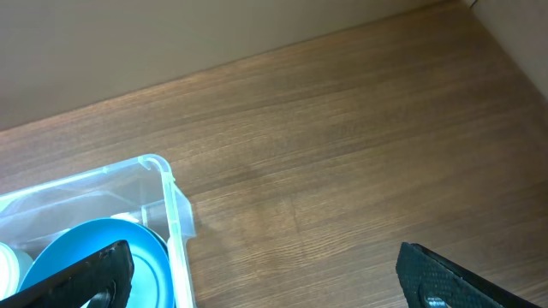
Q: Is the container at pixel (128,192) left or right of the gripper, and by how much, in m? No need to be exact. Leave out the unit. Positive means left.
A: +0.19
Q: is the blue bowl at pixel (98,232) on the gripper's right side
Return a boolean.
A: false
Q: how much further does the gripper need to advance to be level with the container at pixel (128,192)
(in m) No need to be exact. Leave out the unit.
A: 0.24
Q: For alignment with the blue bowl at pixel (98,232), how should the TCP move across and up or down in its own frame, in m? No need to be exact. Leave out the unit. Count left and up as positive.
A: (+0.23, -0.18)
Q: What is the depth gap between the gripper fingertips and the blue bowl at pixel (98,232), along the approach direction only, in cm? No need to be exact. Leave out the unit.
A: 22
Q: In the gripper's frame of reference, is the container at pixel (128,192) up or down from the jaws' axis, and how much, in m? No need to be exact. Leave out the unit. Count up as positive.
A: -0.13
